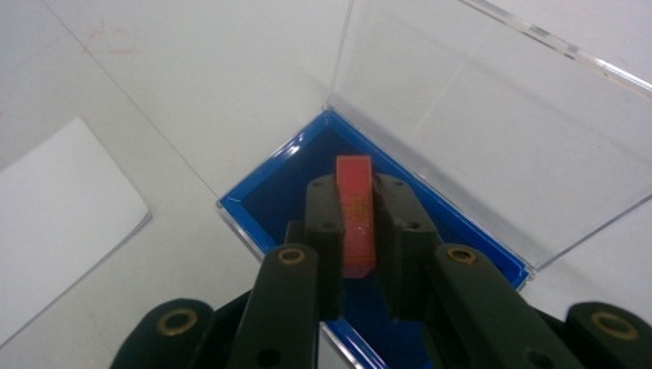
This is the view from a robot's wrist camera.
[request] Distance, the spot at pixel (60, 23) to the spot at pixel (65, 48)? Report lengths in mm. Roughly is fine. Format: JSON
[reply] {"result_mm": 33}
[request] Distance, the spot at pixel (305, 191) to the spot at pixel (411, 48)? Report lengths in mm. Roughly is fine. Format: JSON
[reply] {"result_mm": 130}
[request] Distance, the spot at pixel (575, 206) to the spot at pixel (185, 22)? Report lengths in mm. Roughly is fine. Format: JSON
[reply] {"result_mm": 297}
